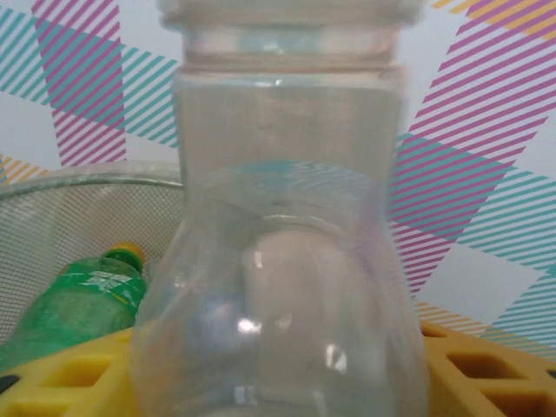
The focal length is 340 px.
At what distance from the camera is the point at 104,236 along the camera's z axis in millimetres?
262

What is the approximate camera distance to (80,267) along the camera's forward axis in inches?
8.12

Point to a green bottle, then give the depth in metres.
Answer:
(78,305), 0.176 metres

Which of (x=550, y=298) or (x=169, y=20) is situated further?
(x=550, y=298)

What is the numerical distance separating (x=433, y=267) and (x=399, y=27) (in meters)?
0.23

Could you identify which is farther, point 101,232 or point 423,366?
point 101,232

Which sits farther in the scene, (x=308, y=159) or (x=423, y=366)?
(x=308, y=159)

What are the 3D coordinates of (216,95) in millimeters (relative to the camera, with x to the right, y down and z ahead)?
(-49, -99, 293)

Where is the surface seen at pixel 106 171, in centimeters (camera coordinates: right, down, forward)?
(-11.9, -2.7, 24.1)

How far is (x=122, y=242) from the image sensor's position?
270mm

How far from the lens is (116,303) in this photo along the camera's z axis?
7.45 inches

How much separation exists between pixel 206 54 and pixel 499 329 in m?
0.41

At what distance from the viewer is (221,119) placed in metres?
0.30

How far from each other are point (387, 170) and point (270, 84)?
12.7 centimetres

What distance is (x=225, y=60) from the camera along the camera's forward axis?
0.28m

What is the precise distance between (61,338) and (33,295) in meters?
0.12

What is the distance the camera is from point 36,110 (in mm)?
368

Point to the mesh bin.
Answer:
[53,217]

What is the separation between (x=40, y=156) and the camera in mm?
405
